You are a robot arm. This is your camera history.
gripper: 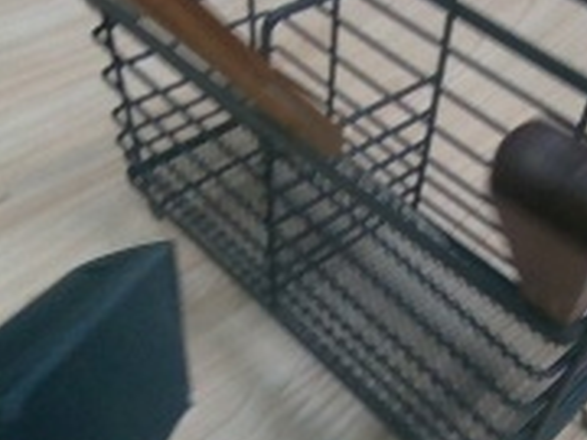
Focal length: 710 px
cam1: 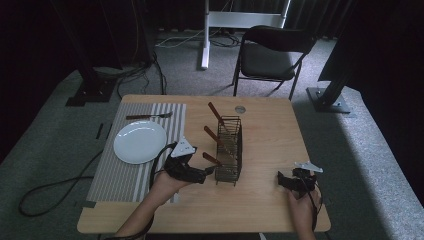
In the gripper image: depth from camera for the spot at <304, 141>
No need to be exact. 0.18 m
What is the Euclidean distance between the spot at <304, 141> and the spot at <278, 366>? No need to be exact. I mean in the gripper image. 0.13 m
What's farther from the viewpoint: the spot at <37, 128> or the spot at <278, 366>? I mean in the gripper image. the spot at <37, 128>
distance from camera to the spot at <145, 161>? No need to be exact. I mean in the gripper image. 0.31 m
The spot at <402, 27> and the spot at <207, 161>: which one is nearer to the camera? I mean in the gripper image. the spot at <207, 161>
